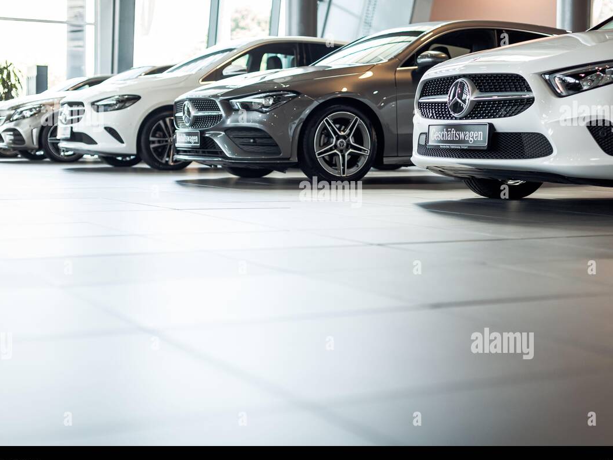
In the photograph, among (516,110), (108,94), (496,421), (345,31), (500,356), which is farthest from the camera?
(345,31)

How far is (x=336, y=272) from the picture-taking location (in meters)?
3.68

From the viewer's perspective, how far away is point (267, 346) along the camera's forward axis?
2.56 metres

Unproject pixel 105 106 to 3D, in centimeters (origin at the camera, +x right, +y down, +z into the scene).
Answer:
(-226, -139, 1097)

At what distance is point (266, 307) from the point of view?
119 inches

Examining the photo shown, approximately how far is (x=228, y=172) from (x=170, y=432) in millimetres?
9301

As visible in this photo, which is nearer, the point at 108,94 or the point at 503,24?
the point at 503,24

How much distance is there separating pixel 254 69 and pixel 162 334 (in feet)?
28.3

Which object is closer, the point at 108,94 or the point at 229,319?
the point at 229,319

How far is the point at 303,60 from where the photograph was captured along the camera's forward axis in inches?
436

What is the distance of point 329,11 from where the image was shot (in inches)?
977

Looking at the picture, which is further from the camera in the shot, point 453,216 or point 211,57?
point 211,57

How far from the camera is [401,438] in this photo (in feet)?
6.22

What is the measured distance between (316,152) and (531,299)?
533 cm

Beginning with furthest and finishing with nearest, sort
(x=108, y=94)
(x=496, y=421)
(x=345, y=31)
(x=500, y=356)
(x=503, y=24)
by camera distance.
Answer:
(x=345, y=31), (x=108, y=94), (x=503, y=24), (x=500, y=356), (x=496, y=421)

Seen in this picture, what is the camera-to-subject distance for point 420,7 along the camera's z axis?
22.0 m

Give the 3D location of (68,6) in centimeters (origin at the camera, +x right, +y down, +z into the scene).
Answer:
(-631, -595, 2595)

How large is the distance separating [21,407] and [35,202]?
189 inches

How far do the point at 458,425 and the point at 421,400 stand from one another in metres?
0.17

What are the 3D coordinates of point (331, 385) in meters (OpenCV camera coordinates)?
(0.06, 0.36, 2.23)

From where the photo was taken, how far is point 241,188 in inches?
326

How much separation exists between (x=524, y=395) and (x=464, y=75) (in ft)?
14.1

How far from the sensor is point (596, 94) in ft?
18.0
